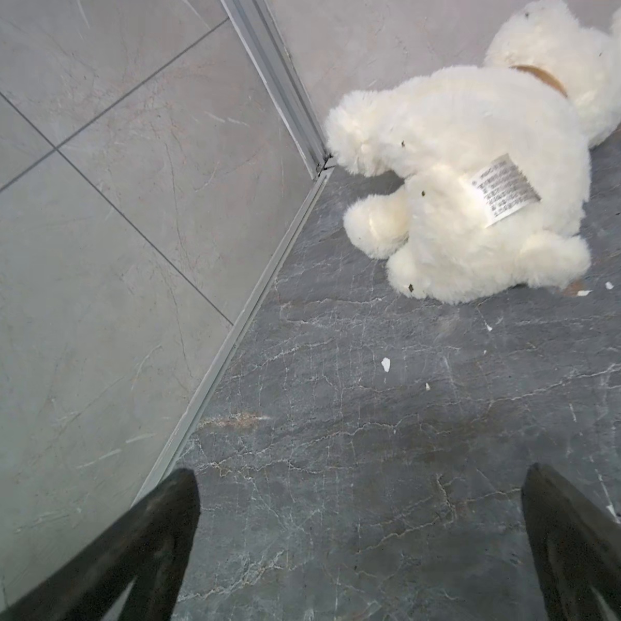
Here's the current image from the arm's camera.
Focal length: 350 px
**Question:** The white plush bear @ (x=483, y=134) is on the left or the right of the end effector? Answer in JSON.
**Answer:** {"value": "right"}

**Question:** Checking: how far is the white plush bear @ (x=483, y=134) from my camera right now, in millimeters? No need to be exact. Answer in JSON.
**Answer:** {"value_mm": 170}

